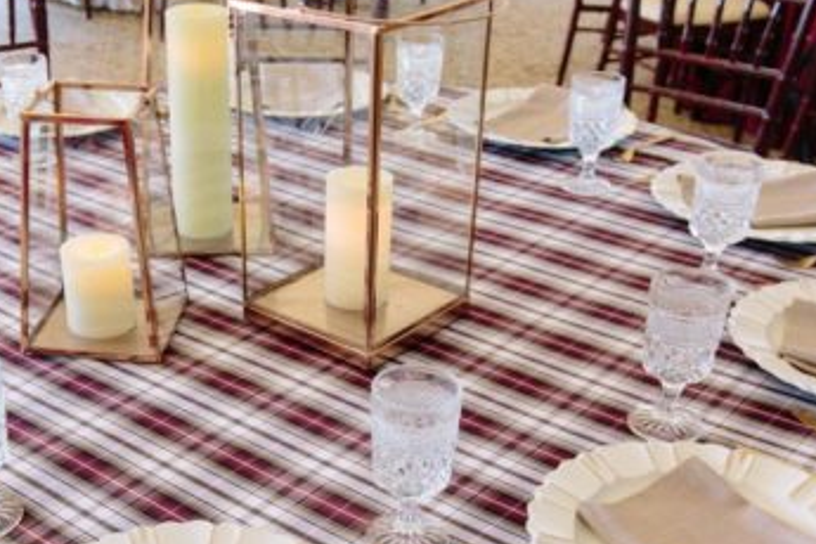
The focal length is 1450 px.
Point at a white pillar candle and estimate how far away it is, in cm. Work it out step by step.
Pixel: (199, 119)
Edge pixels: (197, 3), (202, 240)
Apparent span = √((202 - 197)² + (240 - 3)²) = 237 px
True span ≈ 27.1 cm
Depth = focal length × true span / apparent span = 1450 × 27.1 / 237 = 165.8 cm
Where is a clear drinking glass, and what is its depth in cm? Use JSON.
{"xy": [412, 455], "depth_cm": 123.7}
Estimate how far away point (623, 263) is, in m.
1.726
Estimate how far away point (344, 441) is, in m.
1.418
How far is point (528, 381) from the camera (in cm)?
149.7
